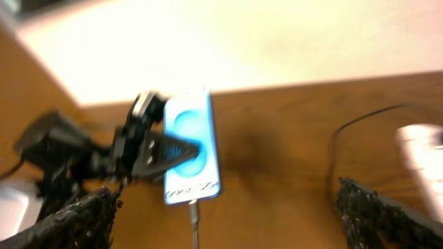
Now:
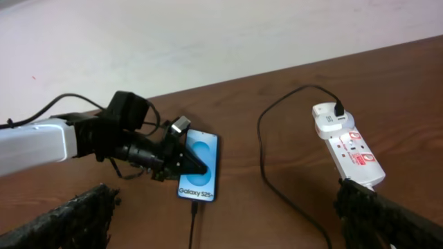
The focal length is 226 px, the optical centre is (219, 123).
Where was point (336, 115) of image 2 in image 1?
[436, 144]
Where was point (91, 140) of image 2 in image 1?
moved
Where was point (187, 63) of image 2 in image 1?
[260, 61]
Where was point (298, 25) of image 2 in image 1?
[397, 30]
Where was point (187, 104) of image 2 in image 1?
[253, 102]
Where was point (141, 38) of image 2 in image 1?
[218, 32]
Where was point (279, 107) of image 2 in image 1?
[356, 121]
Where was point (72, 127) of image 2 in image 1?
moved
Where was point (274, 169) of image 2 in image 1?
hidden
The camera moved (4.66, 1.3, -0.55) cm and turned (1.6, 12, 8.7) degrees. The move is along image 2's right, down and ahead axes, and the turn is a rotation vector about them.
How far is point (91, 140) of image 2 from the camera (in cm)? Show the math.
Match in image 1: it moved, so can't triangulate
Depth ≈ 34.8 cm
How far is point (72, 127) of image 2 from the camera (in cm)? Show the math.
Match in image 1: it moved, so can't triangulate
Depth ≈ 32.4 cm
